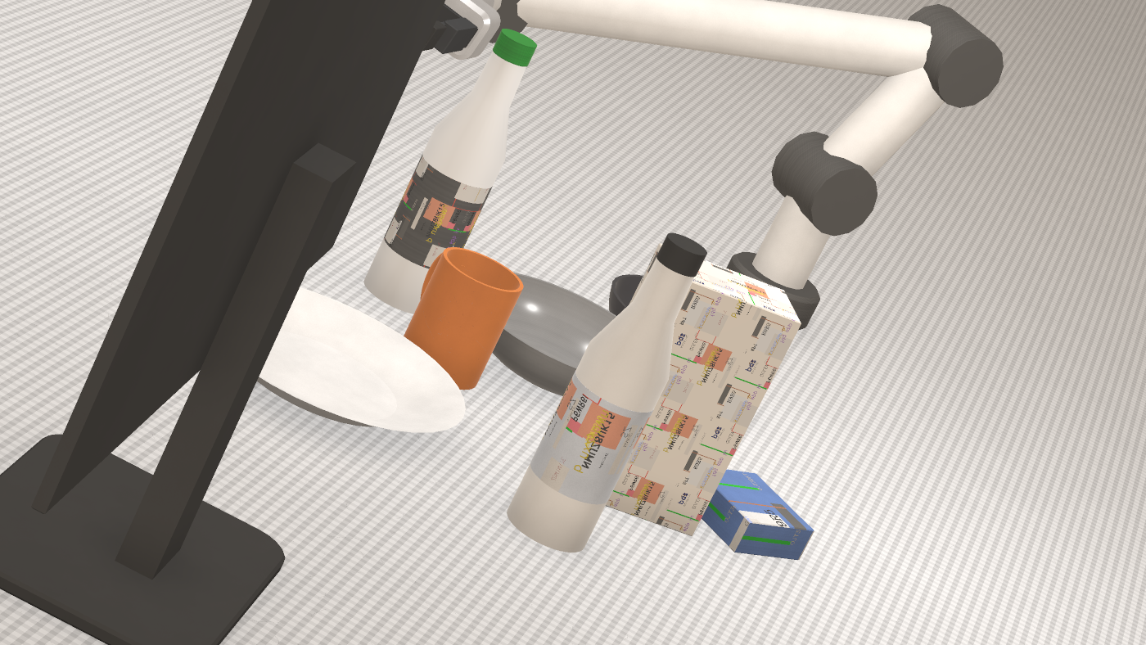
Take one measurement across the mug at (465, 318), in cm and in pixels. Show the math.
Actual size ~ 6.5 cm
Edges: (420, 297), (499, 335)
Apparent size = sqrt((499 - 420)**2 + (335 - 297)**2) = 88 px
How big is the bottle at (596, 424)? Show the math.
Actual size ~ 23.6 cm
Edges: (538, 542), (689, 239)
Apparent size = sqrt((689 - 538)**2 + (542 - 239)**2) = 339 px
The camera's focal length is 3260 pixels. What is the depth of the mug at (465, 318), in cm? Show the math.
Depth = focal length * actual size / apparent size = 3260 * 6.5 / 88 = 240.8 cm
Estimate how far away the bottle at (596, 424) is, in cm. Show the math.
Depth = focal length * actual size / apparent size = 3260 * 23.6 / 339 = 226.9 cm
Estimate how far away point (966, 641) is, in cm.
244.2
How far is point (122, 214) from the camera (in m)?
2.468
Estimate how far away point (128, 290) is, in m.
1.601
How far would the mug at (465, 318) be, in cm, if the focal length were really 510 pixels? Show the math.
Depth = focal length * actual size / apparent size = 510 * 6.5 / 88 = 37.7 cm
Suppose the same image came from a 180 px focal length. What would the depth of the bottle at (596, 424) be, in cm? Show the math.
Depth = focal length * actual size / apparent size = 180 * 23.6 / 339 = 12.5 cm
